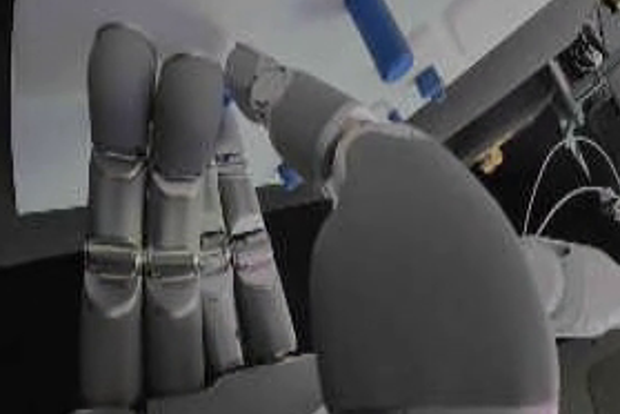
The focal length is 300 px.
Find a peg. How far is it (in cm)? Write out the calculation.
Location: (378, 25)
Edge pixels: (360, 39), (396, 20)
Size in the image = √((396 − 360)² + (39 − 20)²) = 41 px
Actual size ≈ 1.7 cm
Depth = focal length × actual size / size in the image = 300 × 1.7 / 41 = 12.4 cm
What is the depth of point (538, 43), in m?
0.369
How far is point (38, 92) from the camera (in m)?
0.093
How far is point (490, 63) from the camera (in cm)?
34.7
